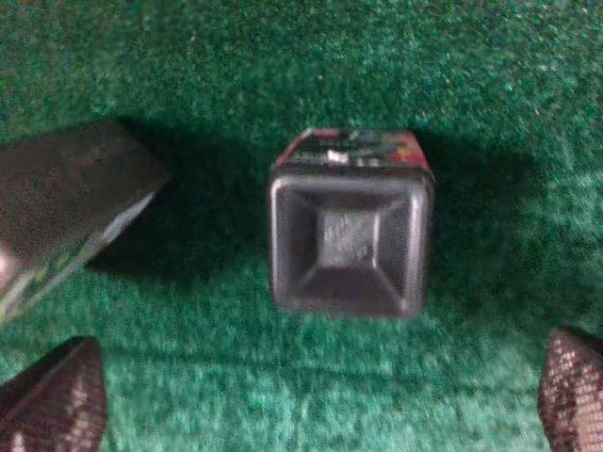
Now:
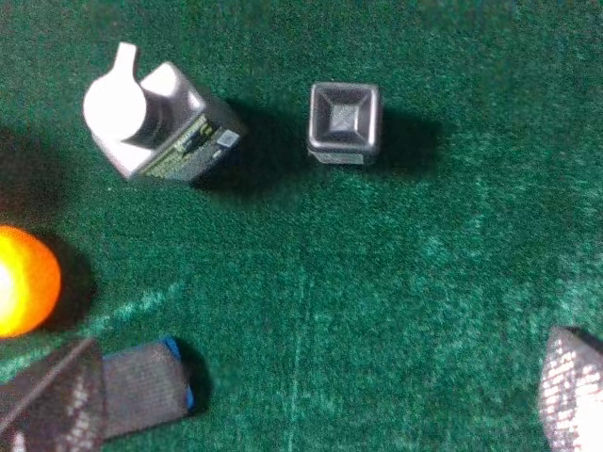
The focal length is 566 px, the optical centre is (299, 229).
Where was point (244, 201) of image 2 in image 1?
[180, 289]
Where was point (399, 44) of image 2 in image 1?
[454, 1]
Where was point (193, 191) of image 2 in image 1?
[92, 275]
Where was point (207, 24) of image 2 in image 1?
out of view
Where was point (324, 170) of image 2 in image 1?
hidden
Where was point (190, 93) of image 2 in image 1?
out of view
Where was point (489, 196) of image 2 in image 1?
out of view
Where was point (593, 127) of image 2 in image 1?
out of view
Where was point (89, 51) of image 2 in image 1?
out of view
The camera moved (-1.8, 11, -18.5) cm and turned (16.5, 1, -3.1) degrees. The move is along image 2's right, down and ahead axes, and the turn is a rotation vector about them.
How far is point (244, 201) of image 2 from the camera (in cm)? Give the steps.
Same point in image 1: (180, 289)
Lens distortion: small
Corrected for the turn = (180, 289) rotated by (-16.5, -1, 3.1) degrees = (152, 457)
Shift in y = 457 − 201 = 256 px
Pixels from centre = 457 − 229 = 228 px
Depth = (focal length × move down − pixels from centre × move ahead) / shift = (566 × 11 − 228 × (-18.5)) / 256 = (6226 − (-4218)) / 256 = 10444 / 256 = 40.8 cm
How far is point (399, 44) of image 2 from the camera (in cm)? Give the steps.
Same point in image 1: (454, 1)
Lens distortion: small
Corrected for the turn = (454, 1) rotated by (-16.5, -1, 3.1) degrees = (440, 183)
Shift in y = 183 − 44 = 139 px
Pixels from centre = 183 − 229 = -46 px
Depth = (focal length × move down − pixels from centre × move ahead) / shift = (566 × 11 − (-46) × (-18.5)) / 139 = (6226 − 851) / 139 = 5375 / 139 = 38.7 cm
